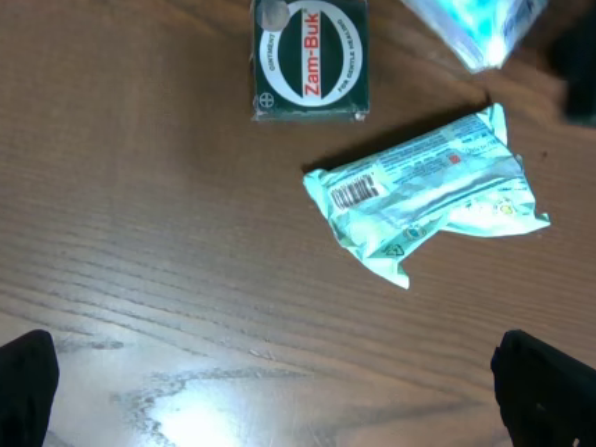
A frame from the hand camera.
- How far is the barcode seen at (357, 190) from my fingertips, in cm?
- It measures 16 centimeters.
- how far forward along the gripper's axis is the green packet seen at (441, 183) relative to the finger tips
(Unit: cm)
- 15 centimeters from the fingertips.
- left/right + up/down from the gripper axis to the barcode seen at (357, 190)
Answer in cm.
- To center the barcode seen at (357, 190) on the tool axis, the gripper moves 5 centimeters right and 3 centimeters down.
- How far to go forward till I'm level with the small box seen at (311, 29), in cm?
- 18 centimeters or so.
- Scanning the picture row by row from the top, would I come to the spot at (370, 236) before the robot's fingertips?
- Yes.
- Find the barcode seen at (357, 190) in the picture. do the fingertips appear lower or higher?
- The fingertips are lower in the picture.
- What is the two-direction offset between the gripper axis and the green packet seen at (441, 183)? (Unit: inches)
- The gripper should go 4 inches right and 1 inch down.
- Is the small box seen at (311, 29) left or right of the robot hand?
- Easy: right.
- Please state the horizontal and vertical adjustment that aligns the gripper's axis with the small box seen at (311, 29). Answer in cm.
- To center the small box seen at (311, 29) on the tool axis, the gripper moves 2 centimeters right and 5 centimeters up.
